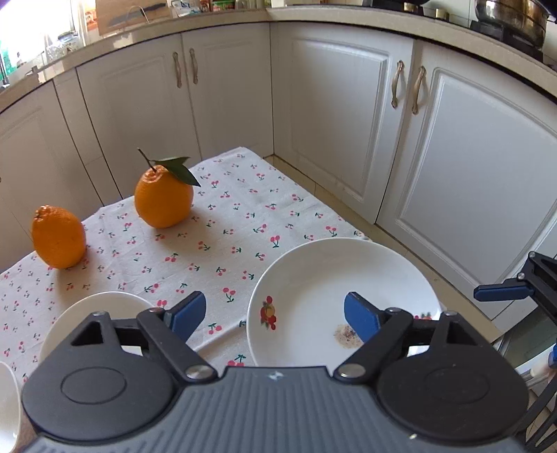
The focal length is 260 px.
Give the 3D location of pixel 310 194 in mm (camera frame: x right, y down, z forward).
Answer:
(51, -58, 378)

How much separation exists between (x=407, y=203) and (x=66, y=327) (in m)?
0.90

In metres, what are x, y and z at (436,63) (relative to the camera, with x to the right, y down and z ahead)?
(0.401, -0.426, 0.450)

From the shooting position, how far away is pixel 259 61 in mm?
908

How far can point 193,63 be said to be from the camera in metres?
0.76

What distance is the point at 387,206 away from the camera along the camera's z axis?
0.85 meters

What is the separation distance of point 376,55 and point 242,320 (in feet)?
2.42

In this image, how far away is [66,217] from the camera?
0.853ft

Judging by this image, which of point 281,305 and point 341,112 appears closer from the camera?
point 281,305

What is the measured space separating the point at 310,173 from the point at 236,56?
59.4cm

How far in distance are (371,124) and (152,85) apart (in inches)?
29.76

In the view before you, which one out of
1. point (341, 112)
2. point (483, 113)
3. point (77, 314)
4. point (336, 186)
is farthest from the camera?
point (336, 186)

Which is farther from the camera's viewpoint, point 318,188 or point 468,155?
point 318,188

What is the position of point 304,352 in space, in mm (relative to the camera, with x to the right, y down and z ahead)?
(26, 107, 217)

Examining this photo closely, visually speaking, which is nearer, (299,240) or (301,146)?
(299,240)

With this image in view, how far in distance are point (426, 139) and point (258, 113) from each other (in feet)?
2.45

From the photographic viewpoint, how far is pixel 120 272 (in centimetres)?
27.8

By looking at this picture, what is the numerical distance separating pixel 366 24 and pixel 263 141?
78.0 centimetres

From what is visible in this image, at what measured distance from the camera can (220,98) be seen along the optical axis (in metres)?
0.93

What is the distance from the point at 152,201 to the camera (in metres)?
0.29

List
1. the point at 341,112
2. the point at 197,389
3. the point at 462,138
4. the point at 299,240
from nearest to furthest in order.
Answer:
the point at 197,389 → the point at 299,240 → the point at 462,138 → the point at 341,112

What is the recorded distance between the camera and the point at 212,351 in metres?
0.22

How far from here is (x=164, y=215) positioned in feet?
1.00
